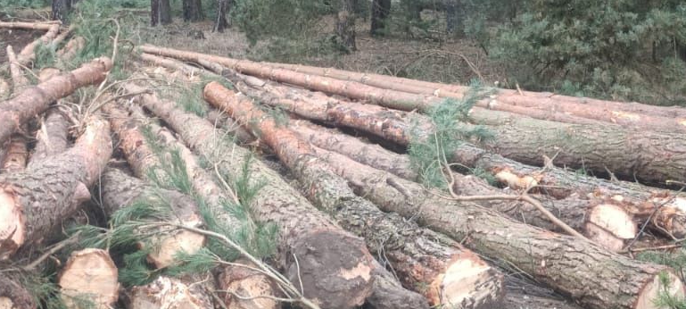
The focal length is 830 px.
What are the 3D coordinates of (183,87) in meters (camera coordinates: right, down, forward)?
(-1.46, -0.61, 7.44)

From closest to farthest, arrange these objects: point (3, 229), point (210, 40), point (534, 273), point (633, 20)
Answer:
point (3, 229) → point (534, 273) → point (633, 20) → point (210, 40)

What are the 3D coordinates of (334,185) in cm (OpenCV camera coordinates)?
(-6, 18, 485)

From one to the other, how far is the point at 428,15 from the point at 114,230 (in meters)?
19.7

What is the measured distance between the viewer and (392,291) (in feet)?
12.4

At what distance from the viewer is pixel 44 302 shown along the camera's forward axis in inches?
137

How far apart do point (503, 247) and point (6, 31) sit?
41.9 feet

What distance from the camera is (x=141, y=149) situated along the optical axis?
5744 millimetres

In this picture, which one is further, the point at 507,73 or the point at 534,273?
the point at 507,73

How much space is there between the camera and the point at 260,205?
4376mm

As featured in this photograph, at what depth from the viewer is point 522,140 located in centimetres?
615

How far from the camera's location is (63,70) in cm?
842

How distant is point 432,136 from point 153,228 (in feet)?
7.32

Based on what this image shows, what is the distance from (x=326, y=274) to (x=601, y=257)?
138 cm

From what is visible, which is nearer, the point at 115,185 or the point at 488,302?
the point at 488,302

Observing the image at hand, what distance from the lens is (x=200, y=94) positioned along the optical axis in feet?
24.8

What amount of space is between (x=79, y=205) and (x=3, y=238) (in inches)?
35.3

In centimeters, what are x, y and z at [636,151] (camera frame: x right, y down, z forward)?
(195, -2, 565)

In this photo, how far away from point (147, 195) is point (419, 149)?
185 cm

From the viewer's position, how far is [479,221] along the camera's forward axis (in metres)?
4.46

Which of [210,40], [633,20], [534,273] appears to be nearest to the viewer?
[534,273]

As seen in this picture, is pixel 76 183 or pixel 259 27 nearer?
pixel 76 183

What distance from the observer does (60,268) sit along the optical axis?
353 cm
